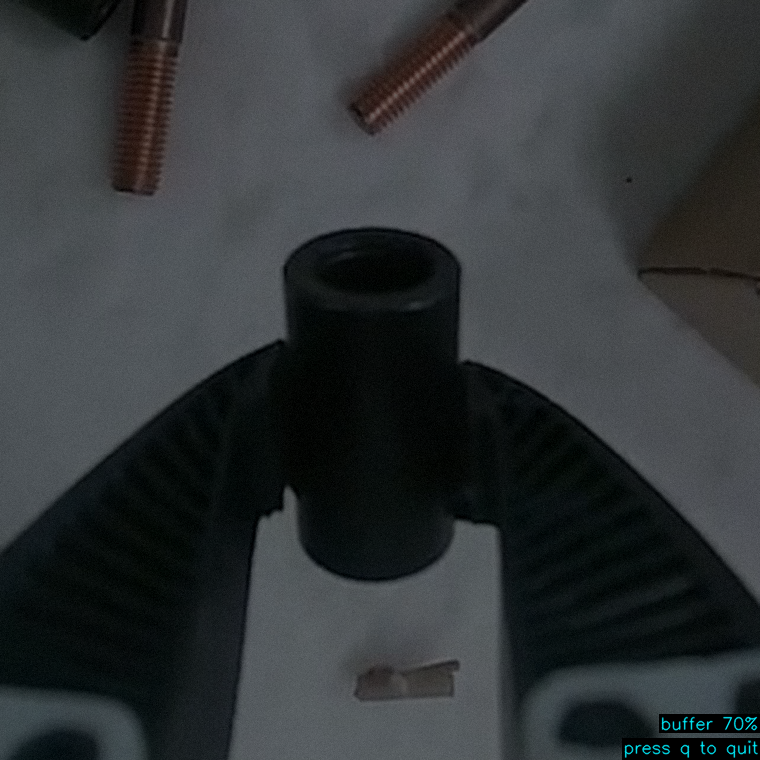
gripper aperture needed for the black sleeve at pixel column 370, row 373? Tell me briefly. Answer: Looks like 0.9 in.
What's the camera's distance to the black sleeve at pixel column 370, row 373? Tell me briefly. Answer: It's about 4.6 in away.
